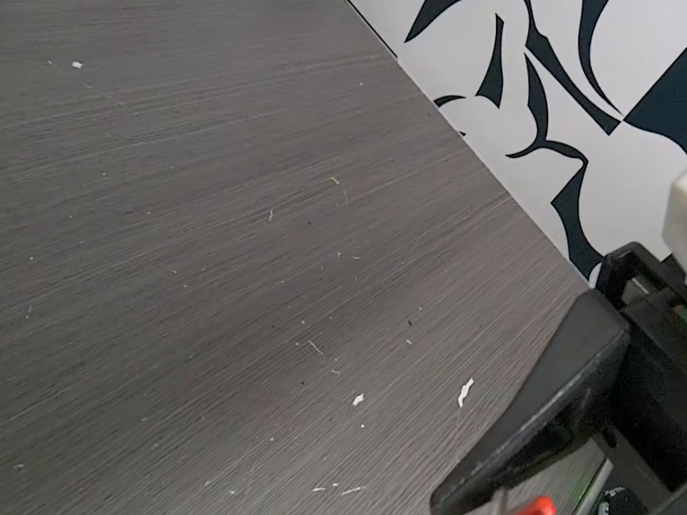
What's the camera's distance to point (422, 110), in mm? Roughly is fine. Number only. 770
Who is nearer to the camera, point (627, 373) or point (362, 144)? point (627, 373)
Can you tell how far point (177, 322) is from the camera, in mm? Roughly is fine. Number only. 476
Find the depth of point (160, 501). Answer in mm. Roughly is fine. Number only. 399
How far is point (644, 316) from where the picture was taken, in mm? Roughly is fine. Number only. 153
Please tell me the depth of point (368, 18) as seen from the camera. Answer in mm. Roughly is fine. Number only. 912
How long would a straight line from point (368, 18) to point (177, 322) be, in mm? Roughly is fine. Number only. 619
